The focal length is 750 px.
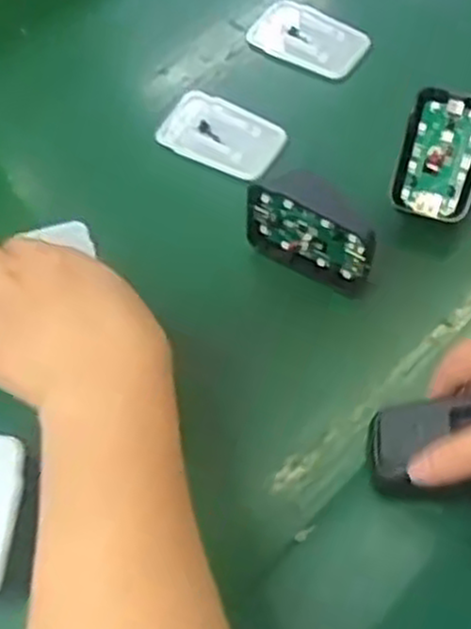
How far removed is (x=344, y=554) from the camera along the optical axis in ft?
1.063

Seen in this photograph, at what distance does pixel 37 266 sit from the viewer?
13.60 inches

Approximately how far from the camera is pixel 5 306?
33.9 centimetres

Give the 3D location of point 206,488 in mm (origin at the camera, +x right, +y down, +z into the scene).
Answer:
(-12, 82, 345)

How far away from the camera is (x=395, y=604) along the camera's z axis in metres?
0.310

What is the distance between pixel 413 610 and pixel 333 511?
0.188 feet

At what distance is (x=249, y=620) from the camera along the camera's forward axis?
30.8 centimetres

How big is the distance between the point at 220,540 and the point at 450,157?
0.230 metres

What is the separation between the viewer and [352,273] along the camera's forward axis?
0.388 meters

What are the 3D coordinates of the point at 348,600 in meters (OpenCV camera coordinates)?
(0.049, 0.125, 0.312)

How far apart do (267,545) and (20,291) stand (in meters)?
0.153

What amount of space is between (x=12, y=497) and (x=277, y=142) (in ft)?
0.796

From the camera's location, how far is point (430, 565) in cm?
31.7

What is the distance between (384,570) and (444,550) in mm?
29

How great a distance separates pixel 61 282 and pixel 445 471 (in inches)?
7.02

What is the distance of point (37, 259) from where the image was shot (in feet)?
1.150

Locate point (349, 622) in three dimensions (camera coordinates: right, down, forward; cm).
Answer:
(4.9, 13.3, 30.6)

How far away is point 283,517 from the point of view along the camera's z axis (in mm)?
340
